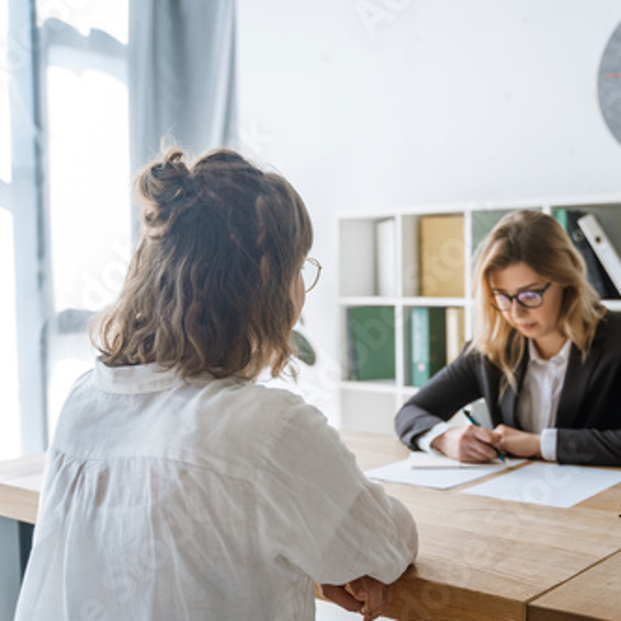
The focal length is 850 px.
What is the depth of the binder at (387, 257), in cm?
347.9
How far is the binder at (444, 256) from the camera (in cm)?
325.4
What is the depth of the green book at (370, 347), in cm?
353.1
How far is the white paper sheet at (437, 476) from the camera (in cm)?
179.0
